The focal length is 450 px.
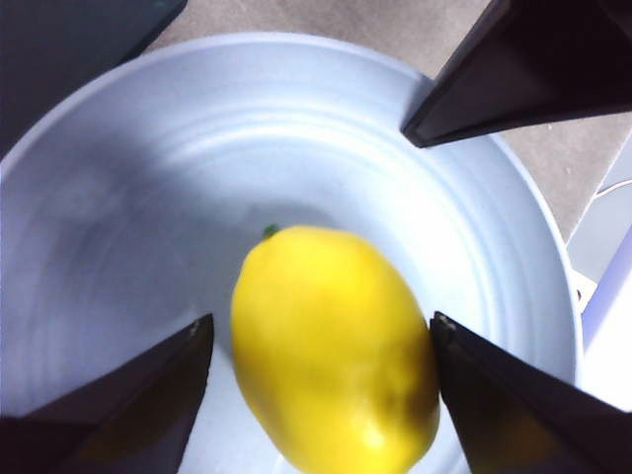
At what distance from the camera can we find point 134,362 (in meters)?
0.100

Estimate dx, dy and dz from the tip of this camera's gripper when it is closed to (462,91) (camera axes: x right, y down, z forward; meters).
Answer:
(0.042, -0.071, 0.002)

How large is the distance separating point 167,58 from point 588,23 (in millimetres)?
121

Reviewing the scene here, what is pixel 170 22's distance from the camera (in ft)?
0.858

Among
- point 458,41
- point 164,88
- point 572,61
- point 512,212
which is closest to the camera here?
point 572,61

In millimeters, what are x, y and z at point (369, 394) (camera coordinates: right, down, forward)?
(11, 38, 110)

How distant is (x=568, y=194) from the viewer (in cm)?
29.0

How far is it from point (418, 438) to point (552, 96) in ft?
0.305

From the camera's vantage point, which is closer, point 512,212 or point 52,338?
point 52,338

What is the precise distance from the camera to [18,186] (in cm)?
14.3

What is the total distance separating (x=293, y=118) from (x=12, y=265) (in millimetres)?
116

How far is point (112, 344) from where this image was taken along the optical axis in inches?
6.65

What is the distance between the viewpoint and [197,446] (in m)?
0.194

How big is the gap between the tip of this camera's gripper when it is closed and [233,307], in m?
0.029

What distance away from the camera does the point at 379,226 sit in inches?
8.24

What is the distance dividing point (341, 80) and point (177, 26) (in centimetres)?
14.1

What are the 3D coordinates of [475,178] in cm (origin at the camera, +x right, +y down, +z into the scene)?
(6.5, -2.5, 19.1)

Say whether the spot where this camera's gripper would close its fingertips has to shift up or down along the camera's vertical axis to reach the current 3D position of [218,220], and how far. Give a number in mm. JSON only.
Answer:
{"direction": "up", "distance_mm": 34}

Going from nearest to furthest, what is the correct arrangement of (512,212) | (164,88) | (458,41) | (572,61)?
(572,61)
(164,88)
(512,212)
(458,41)

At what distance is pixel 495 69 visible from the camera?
0.120 metres

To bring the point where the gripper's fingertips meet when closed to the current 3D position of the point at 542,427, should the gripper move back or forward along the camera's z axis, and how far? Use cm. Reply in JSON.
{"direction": "back", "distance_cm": 5.3}

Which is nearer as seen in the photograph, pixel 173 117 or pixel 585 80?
pixel 585 80

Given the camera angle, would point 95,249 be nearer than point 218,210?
Yes

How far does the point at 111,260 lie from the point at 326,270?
9.5 centimetres

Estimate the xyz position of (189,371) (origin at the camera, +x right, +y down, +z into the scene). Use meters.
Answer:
(-0.033, 0.033, 0.111)

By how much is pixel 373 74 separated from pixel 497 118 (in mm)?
58

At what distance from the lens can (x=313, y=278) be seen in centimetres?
12.4
